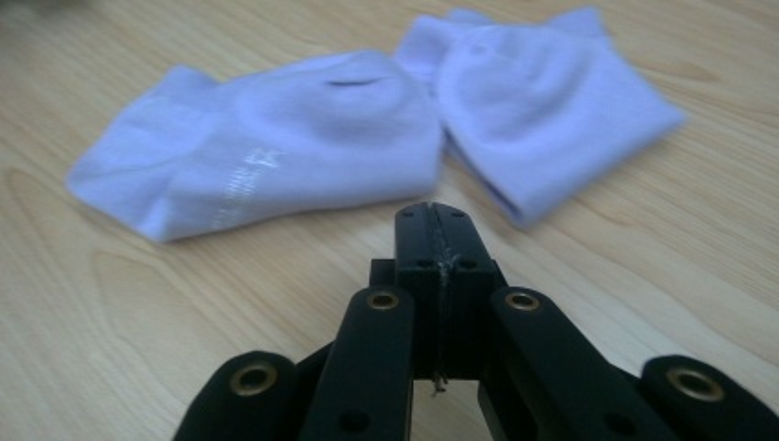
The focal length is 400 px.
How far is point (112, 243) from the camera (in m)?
0.15
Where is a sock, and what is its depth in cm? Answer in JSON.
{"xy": [304, 136], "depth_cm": 14.8}
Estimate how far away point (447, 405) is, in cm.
12.1
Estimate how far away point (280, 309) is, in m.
0.14
